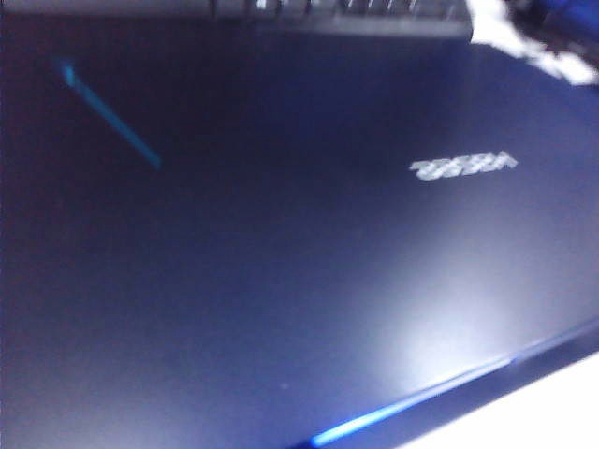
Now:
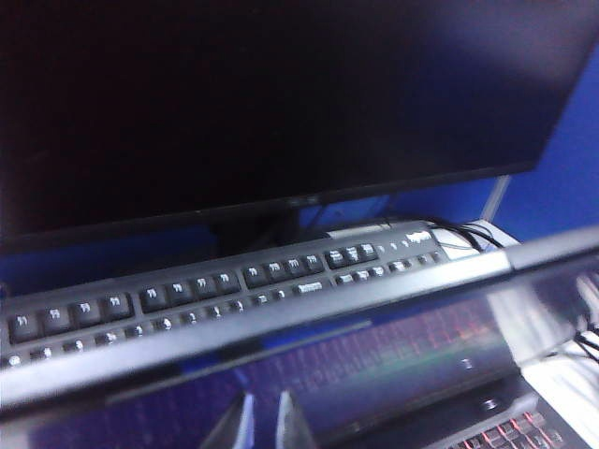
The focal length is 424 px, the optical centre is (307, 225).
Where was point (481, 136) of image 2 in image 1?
out of view
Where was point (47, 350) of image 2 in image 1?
out of view
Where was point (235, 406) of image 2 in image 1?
on the gripper
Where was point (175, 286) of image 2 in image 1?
out of view
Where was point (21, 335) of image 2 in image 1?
out of view
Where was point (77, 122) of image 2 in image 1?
out of view
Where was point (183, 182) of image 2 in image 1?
out of view
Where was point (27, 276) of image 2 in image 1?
out of view
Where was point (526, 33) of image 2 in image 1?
out of view
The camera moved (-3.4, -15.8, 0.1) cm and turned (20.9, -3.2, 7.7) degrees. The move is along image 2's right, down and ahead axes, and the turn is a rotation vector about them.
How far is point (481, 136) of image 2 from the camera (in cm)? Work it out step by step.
Match in image 1: out of view, so can't triangulate
Depth by eye ~ 39.6 cm
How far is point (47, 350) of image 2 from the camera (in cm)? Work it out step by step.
Match in image 1: out of view, so can't triangulate
Depth by eye ~ 28.0 cm
